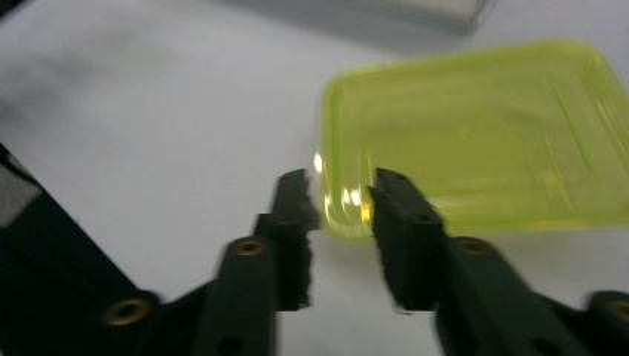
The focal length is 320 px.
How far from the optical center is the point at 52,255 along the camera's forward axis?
263 millimetres

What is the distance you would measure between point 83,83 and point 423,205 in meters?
0.407

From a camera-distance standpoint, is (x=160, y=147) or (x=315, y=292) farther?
(x=160, y=147)

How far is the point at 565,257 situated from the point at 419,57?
0.175m

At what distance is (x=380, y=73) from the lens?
20.0 cm

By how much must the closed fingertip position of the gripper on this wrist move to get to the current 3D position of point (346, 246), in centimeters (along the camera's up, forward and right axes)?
(-3.8, 9.5, 1.2)

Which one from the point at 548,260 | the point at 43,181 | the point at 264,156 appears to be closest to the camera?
the point at 548,260

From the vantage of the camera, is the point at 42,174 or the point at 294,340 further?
the point at 42,174

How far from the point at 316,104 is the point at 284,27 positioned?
10.9cm

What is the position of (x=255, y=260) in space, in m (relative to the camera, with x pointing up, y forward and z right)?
(-0.018, 0.070, -0.013)

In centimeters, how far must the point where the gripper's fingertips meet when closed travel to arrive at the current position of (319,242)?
10.6

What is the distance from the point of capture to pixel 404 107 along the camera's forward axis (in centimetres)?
21.5

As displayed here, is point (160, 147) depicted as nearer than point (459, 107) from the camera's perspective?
No

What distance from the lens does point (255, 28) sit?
329 mm

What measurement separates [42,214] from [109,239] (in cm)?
8.8

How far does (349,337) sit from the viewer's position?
0.182m

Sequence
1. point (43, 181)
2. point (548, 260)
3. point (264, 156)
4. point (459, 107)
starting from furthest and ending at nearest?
1. point (43, 181)
2. point (264, 156)
3. point (459, 107)
4. point (548, 260)

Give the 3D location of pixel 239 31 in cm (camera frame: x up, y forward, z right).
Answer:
(15.1, 33.3, -7.7)

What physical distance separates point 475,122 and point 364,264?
4.59 inches

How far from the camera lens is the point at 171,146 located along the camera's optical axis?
0.924 ft

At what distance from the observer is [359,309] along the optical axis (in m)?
0.188

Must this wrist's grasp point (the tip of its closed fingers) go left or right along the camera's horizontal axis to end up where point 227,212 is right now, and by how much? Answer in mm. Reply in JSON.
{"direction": "left", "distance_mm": 72}

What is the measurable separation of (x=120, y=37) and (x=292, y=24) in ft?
0.707

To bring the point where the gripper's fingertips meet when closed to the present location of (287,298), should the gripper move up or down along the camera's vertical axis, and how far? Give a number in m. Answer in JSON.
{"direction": "down", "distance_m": 0.024}

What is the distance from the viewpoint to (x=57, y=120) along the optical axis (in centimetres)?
33.3

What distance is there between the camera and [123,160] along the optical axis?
0.939 feet

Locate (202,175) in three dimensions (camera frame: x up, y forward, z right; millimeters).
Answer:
(1, 259, -89)
